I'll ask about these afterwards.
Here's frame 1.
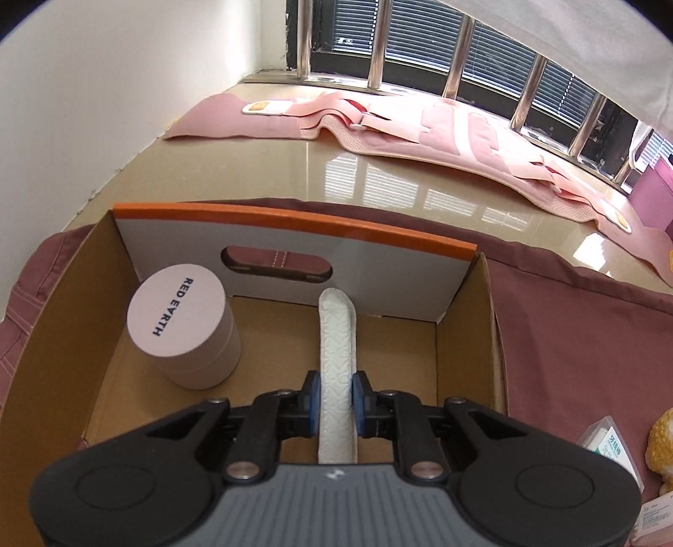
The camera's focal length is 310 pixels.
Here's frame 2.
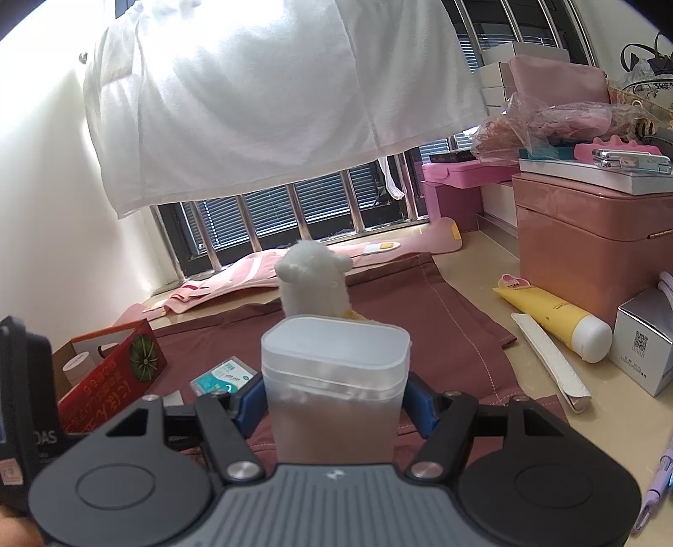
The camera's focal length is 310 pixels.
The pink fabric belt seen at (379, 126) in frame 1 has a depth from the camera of 13.8 inches.
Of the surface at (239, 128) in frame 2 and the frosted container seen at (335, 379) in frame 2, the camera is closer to the frosted container seen at (335, 379) in frame 2.
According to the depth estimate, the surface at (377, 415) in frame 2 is 4.3 inches from the camera.
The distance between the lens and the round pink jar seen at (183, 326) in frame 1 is 5.4 inches.
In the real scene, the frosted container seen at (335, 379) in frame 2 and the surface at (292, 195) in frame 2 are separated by 26.6 inches, point to point.
